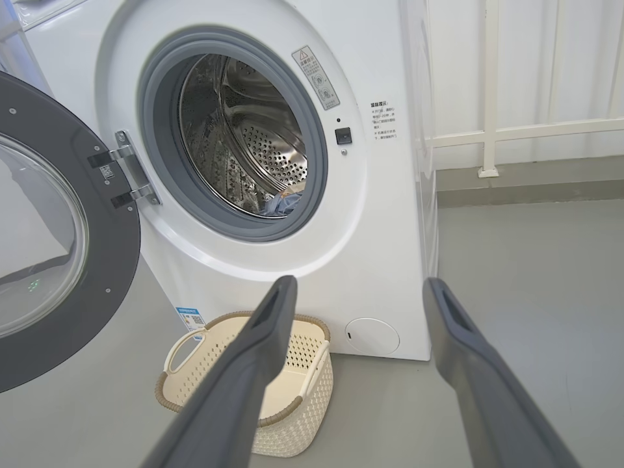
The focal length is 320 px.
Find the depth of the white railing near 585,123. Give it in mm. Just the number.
937
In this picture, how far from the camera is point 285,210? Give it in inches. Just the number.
25.3
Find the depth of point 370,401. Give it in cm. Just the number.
56.8
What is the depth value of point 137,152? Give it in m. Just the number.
0.589
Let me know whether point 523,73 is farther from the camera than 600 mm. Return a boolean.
True
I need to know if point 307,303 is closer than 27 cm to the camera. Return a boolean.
False
